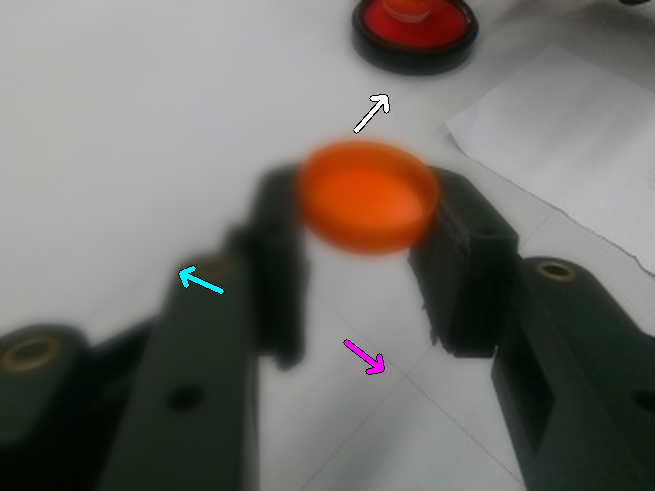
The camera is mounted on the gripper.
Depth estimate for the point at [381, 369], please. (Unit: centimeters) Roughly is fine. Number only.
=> 15
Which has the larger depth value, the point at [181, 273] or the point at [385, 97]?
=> point at [385, 97]
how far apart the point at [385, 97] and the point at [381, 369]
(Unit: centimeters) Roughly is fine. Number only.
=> 14
